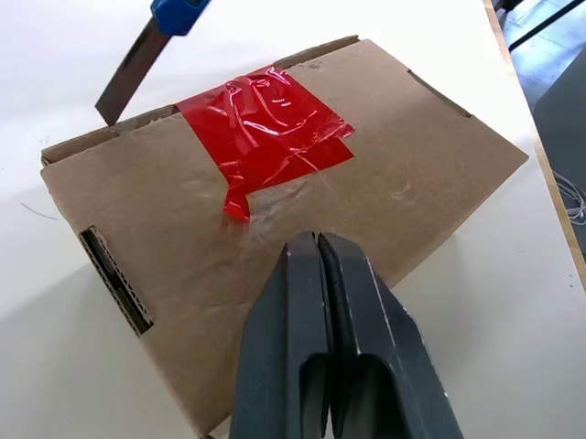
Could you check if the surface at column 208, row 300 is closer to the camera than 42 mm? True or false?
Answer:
False
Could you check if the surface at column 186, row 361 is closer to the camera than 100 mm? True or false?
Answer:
True
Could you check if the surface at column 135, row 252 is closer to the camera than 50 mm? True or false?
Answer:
False
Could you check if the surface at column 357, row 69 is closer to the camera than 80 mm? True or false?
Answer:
False
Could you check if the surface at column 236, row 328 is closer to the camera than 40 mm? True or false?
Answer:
False
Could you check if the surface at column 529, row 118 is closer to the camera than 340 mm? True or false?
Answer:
True
